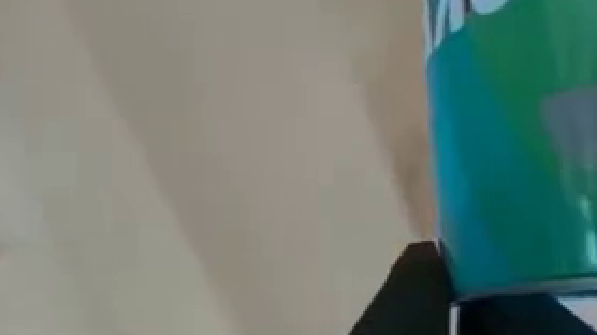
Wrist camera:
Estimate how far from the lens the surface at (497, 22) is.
Approximately 7.7 centimeters.
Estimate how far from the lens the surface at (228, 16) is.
Approximately 27.0 centimeters.
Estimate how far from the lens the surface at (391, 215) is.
Approximately 29.3 centimeters.
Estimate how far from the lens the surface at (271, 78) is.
Approximately 27.7 centimeters.
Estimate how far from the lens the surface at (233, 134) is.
Approximately 28.8 centimeters.
